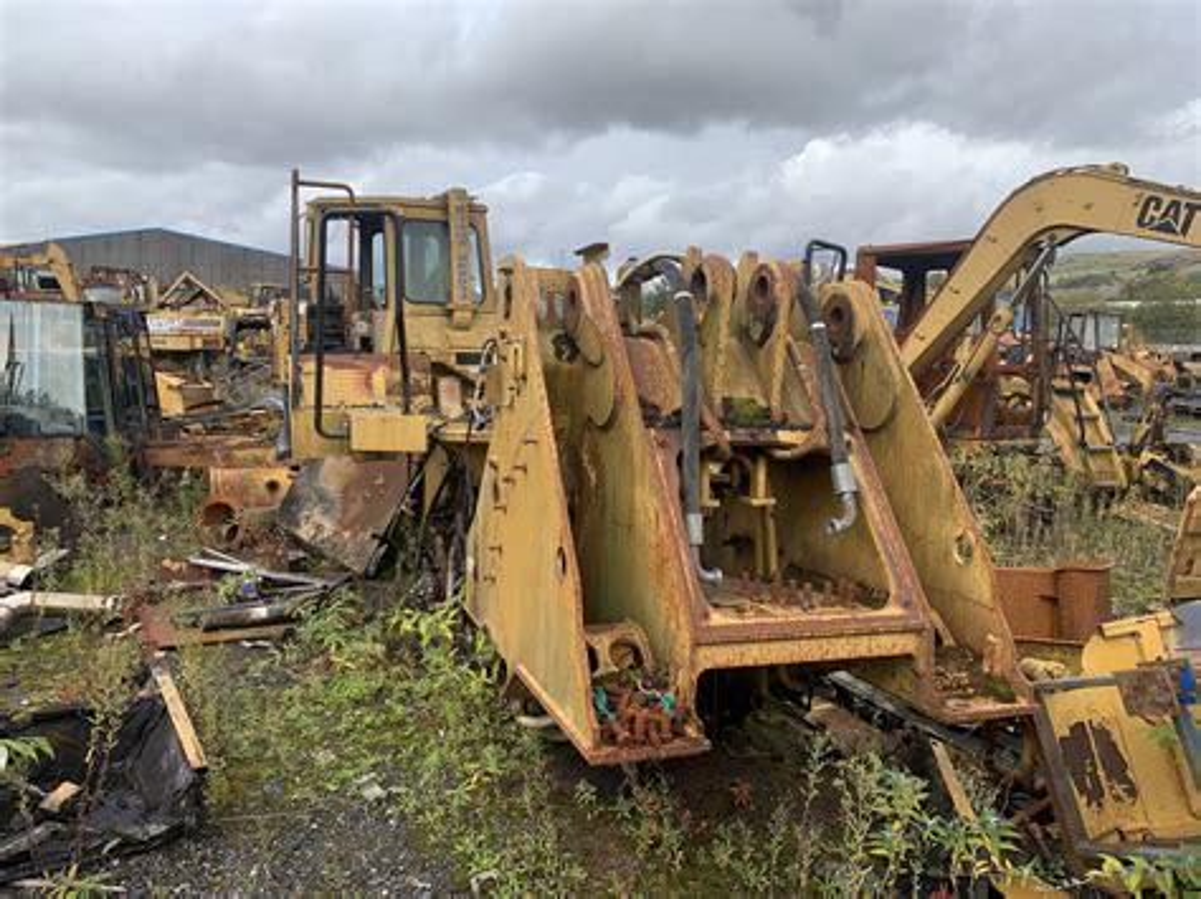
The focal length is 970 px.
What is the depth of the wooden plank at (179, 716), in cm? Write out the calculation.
Edge pixels: (157, 663), (201, 771)
Real size ~ 43.6 cm
Size in pixels = sqrt((201 - 157)**2 + (771 - 663)**2) = 117 px
Distance from the camera = focal length * real size / size in pixels = 970 * 43.6 / 117 = 361.5 cm
